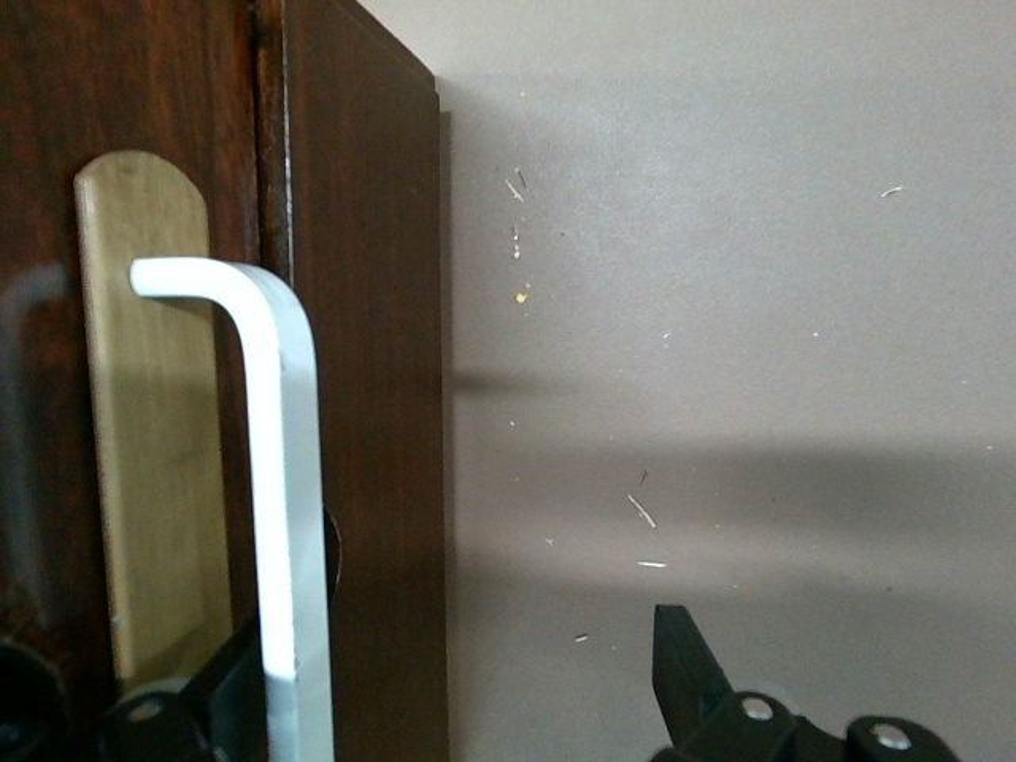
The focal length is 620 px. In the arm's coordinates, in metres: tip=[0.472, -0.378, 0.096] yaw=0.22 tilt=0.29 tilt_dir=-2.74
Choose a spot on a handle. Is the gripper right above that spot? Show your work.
Handle: pixel (280, 369)
Spot straight below the gripper: (556, 500)
Gap right in the picture ≈ -0.019 m
Gap up in the picture ≈ 0.073 m
Picture right, in the arm's axes = (cos(yaw), sin(yaw)) = (cos(0.22), sin(0.22)) = (0.976, 0.218)
Picture up, in the arm's axes = (-sin(yaw), cos(yaw)) = (-0.218, 0.976)
Move = gap right × picture right + gap up × picture up = -0.019 × (0.976, 0.218) + 0.073 × (-0.218, 0.976) = (-0.034, 0.067) m
Goal = tip + move = (0.472, -0.378) + (-0.034, 0.067) = (0.438, -0.311) m
Distance to move = √((-0.034)² + 0.067²) = 0.075 m
Lined up (within 0.02 m)? 0.075 ≥ 0.02, so no
